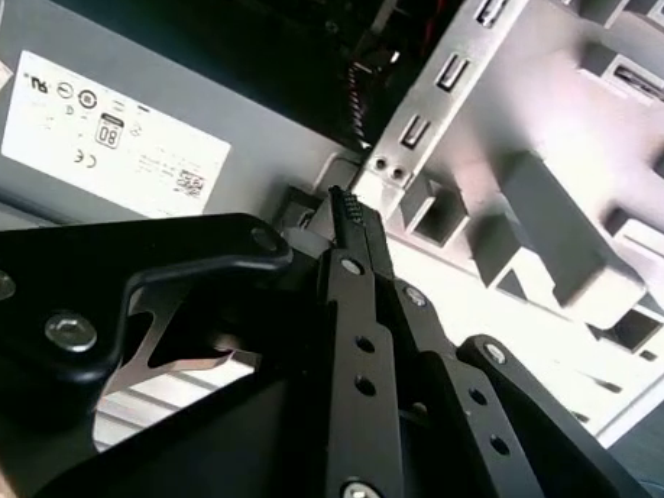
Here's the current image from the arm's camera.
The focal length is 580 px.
> Tell me the distance from the viewpoint to the spot at x=347, y=475. Say it as you would aloud.
sixty-seven millimetres
> Which of the spot at x=133, y=309 or the spot at x=472, y=300 is the shorter distance from the camera?
the spot at x=133, y=309
> Which is closest to the camera between the spot at x=258, y=225 and the spot at x=308, y=112?
the spot at x=258, y=225
